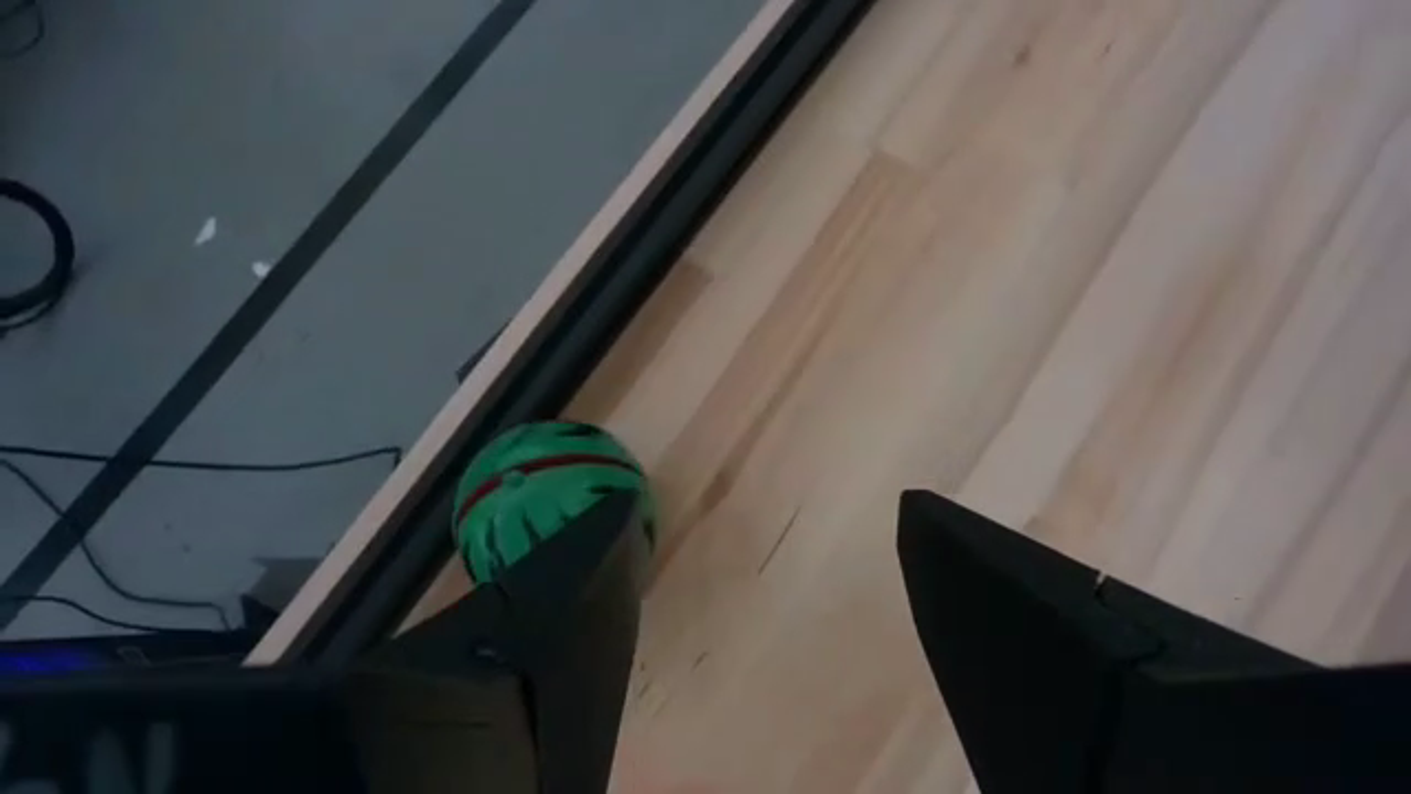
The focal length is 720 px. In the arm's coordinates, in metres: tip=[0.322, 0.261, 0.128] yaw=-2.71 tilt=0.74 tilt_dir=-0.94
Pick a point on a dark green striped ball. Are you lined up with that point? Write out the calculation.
Dark green striped ball: pixel (554, 497)
Where the gripper would land, going straight down: (818, 608)
Offset right in the picture ≈ -0.071 m
Offset up in the picture ≈ 0.027 m
Picture right, in the arm's axes = (cos(yaw), sin(yaw)) = (cos(-2.71), sin(-2.71)) = (-0.908, -0.418)
Picture up, in the arm's axes = (-sin(yaw), cos(yaw)) = (0.418, -0.908)
Move = offset right × picture right + offset up × picture up = -0.071 × (-0.908, -0.418) + 0.027 × (0.418, -0.908) = (0.076, 0.005) m
Goal = tip + move = (0.322, 0.261) + (0.076, 0.005) = (0.398, 0.266) m
Length of the move = √(0.076² + 0.005²) = 0.076 m
Lined up (within 0.02 m)? 0.076 ≥ 0.02, so no
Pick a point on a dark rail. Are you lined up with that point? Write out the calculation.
Dark rail: pixel (664, 265)
Where the gripper would land, going straight down: (818, 608)
Offset right in the picture ≈ -0.050 m
Offset up in the picture ≈ 0.126 m
Picture right, in the arm's axes = (cos(yaw), sin(yaw)) = (cos(-2.71), sin(-2.71)) = (-0.908, -0.418)
Picture up, in the arm's axes = (-sin(yaw), cos(yaw)) = (0.418, -0.908)
Move = offset right × picture right + offset up × picture up = -0.050 × (-0.908, -0.418) + 0.126 × (0.418, -0.908) = (0.098, -0.094) m
Goal = tip + move = (0.322, 0.261) + (0.098, -0.094) = (0.420, 0.167) m
Length of the move = √(0.098² + (-0.094)²) = 0.136 m
Lined up (within 0.02 m)? 0.136 ≥ 0.02, so no
